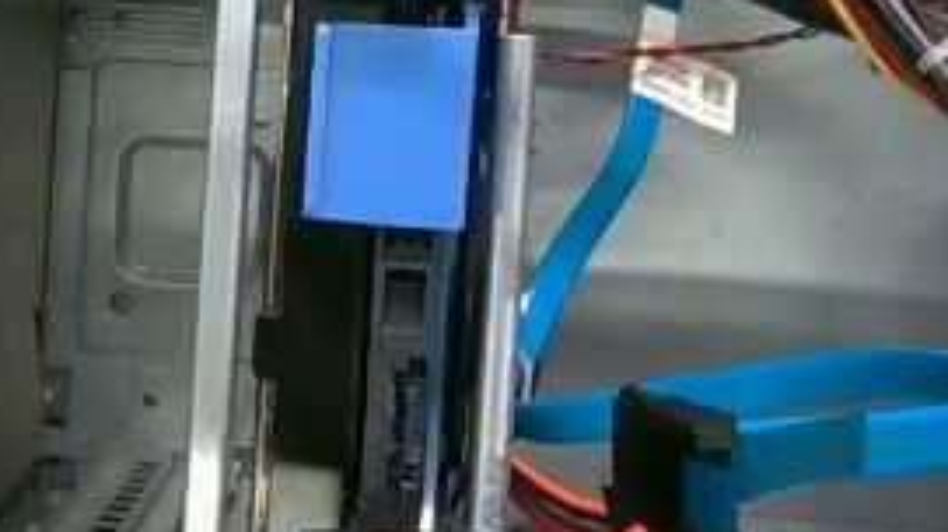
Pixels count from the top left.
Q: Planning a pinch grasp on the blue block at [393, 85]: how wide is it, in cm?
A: 2.1 centimeters.
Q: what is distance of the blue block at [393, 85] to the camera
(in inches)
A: 7.2 inches.
